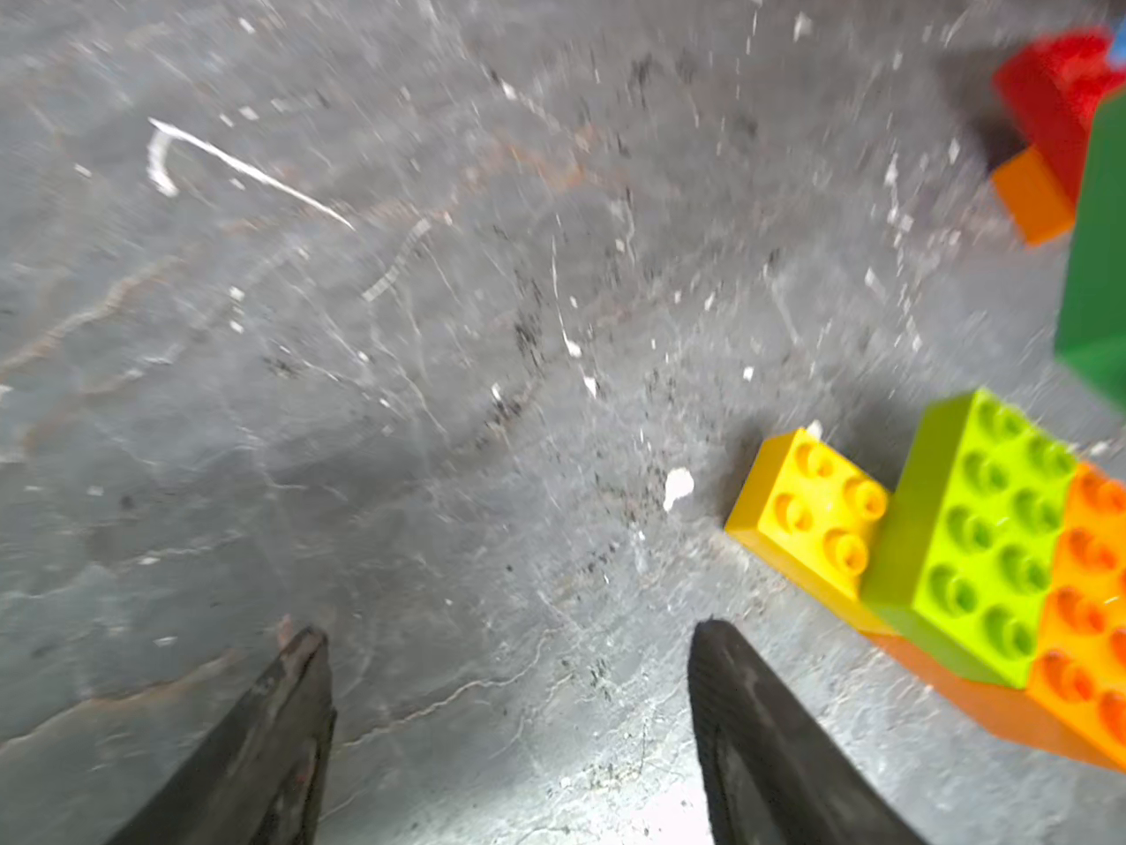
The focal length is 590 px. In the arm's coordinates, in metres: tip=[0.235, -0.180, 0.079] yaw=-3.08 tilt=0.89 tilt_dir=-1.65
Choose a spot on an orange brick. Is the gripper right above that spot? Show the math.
Orange brick: at (1110, 607)
Spot straight below the gripper: (471, 644)
Error right in the picture ≈ 0.167 m
Error up in the picture ≈ 0.009 m
Picture right, in the arm's axes = (cos(yaw), sin(yaw)) = (cos(-3.08), sin(-3.08)) = (-0.998, -0.062)
Picture up, in the arm's axes = (-sin(yaw), cos(yaw)) = (0.062, -0.998)
Move = error right * picture right + error up * picture up = 0.167 * (-0.998, -0.062) + 0.009 * (0.062, -0.998) = (-0.166, -0.019) m
Goal = tip + move = (0.235, -0.180) + (-0.166, -0.019) = (0.069, -0.199) m
Length of the move = sqrt((-0.166)^2 + (-0.019)^2) = 0.167 m
Lined up (within 0.02 m)? 0.167 >= 0.02, so no
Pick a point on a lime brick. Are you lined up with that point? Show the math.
Lime brick: at (973, 537)
Spot straight below the gripper: (471, 644)
Error right in the picture ≈ 0.125 m
Error up in the picture ≈ 0.024 m
Picture right, in the arm's axes = (cos(yaw), sin(yaw)) = (cos(-3.08), sin(-3.08)) = (-0.998, -0.062)
Picture up, in the arm's axes = (-sin(yaw), cos(yaw)) = (0.062, -0.998)
Move = error right * picture right + error up * picture up = 0.125 * (-0.998, -0.062) + 0.024 * (0.062, -0.998) = (-0.123, -0.032) m
Goal = tip + move = (0.235, -0.180) + (-0.123, -0.032) = (0.112, -0.212) m
Length of the move = sqrt((-0.123)^2 + (-0.032)^2) = 0.127 m
Lined up (within 0.02 m)? 0.127 >= 0.02, so no
